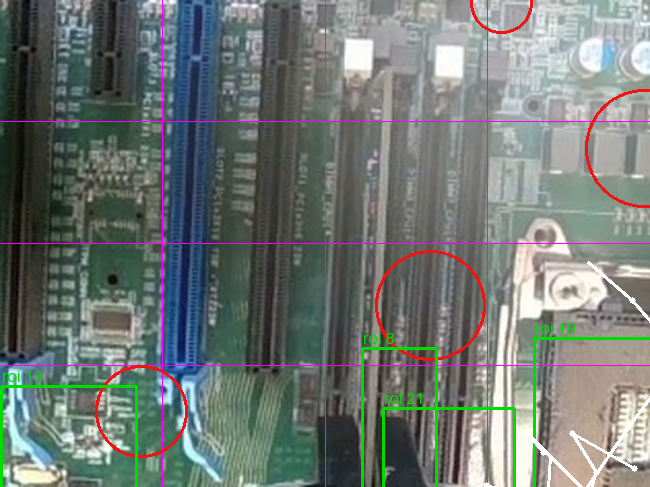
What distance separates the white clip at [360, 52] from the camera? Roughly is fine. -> 18 cm
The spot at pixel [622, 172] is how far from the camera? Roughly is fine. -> 20 cm
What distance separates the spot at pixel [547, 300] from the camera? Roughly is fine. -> 20 cm
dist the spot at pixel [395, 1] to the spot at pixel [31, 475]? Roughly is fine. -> 15 cm
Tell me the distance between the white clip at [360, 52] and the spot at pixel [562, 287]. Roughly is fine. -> 8 cm
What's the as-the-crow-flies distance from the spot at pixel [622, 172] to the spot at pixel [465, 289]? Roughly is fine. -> 5 cm
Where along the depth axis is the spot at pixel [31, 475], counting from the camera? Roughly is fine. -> 21 cm
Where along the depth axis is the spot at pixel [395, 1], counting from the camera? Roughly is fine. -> 20 cm
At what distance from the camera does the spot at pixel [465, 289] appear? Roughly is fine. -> 20 cm
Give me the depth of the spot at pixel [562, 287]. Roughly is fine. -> 20 cm
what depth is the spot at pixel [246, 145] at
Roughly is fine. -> 20 cm
